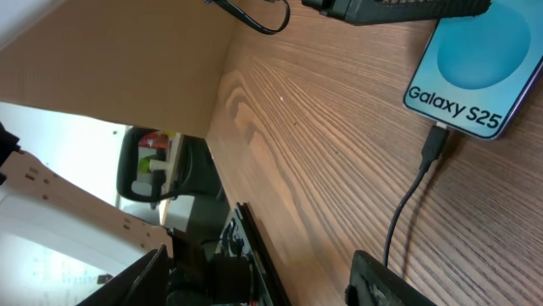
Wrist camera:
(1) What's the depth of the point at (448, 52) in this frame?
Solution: about 21.7 cm
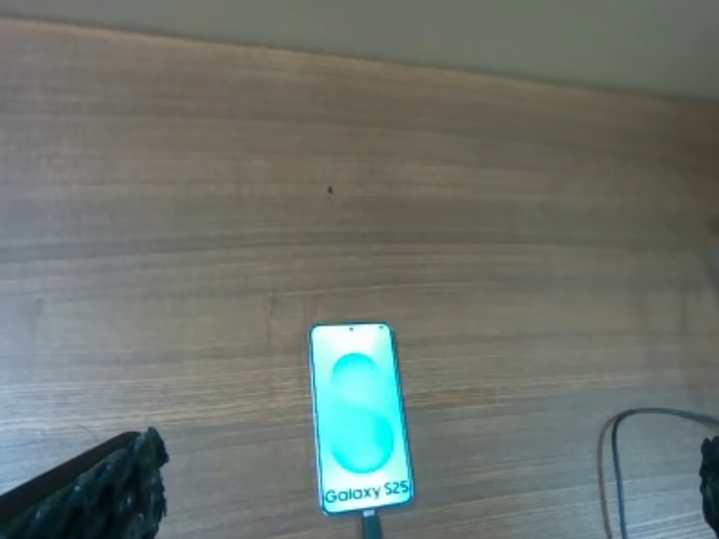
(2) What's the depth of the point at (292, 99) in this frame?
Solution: about 60.3 cm
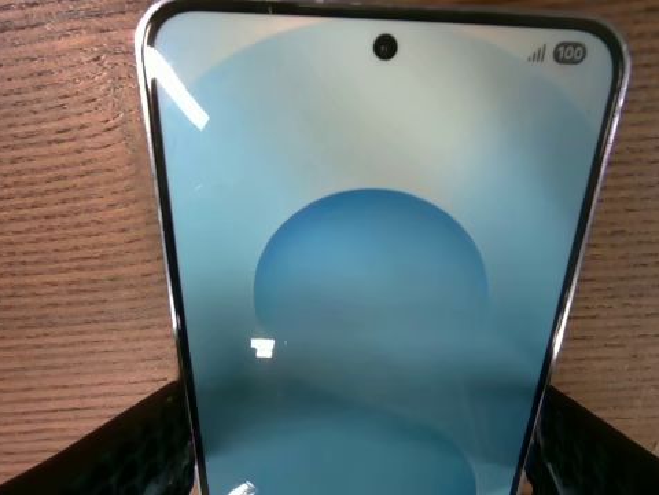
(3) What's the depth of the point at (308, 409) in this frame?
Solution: about 8.5 cm
